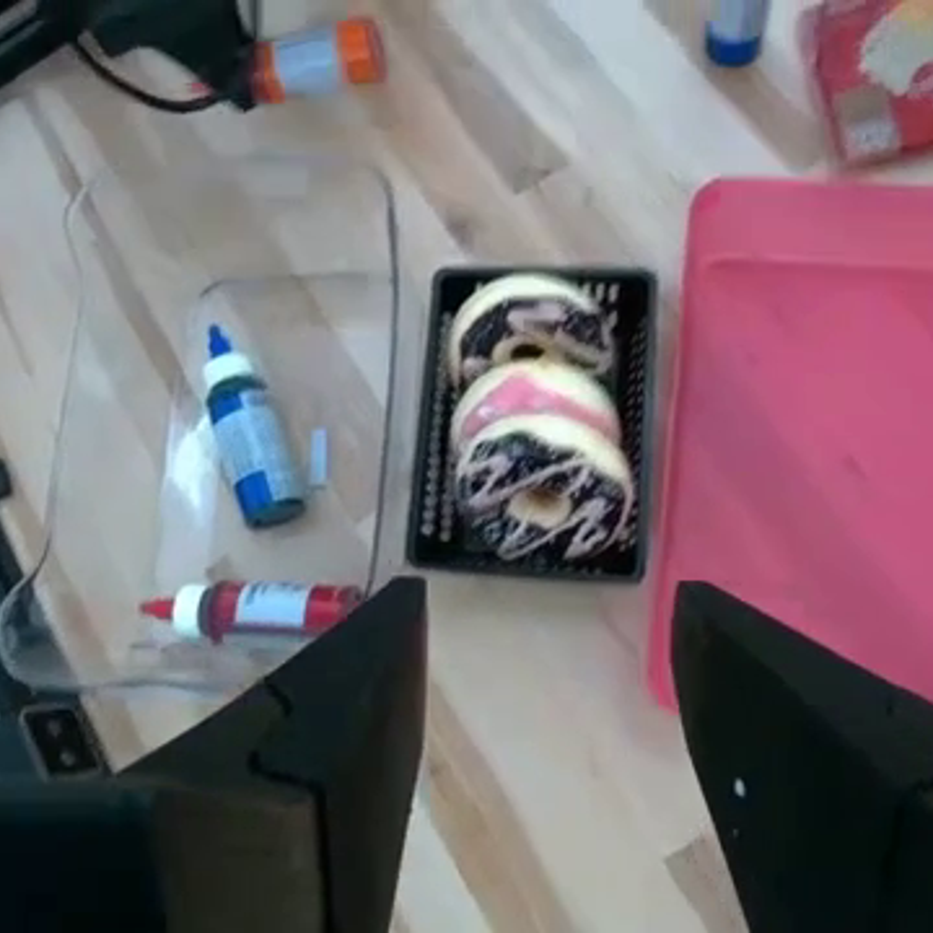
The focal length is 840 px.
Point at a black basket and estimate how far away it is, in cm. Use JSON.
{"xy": [623, 286], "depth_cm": 41.9}
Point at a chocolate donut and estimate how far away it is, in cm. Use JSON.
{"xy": [542, 478], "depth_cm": 37.6}
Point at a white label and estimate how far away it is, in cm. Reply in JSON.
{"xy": [273, 605], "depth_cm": 42.7}
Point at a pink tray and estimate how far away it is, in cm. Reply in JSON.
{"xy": [895, 496], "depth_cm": 42.1}
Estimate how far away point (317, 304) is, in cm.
49.9
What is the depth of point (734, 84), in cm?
48.5
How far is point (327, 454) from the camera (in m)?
0.48
